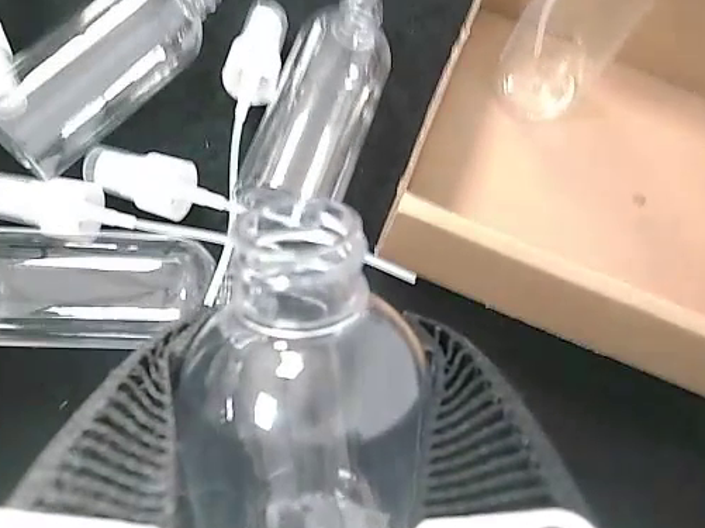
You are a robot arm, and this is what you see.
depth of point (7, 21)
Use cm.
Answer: 27.4 cm
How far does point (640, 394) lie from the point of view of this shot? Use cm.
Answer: 25.8 cm
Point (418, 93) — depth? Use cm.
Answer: 29.0 cm
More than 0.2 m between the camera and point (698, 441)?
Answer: yes
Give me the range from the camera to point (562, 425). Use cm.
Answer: 25.1 cm
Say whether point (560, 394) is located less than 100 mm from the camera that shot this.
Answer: no
